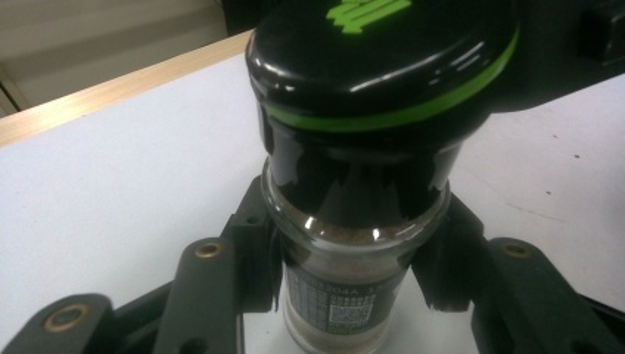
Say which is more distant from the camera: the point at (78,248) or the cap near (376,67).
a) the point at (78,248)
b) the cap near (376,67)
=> a) the point at (78,248)
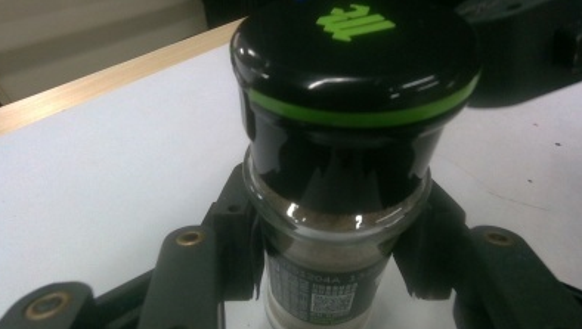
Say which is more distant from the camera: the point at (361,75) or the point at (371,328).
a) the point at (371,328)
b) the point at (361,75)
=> a) the point at (371,328)
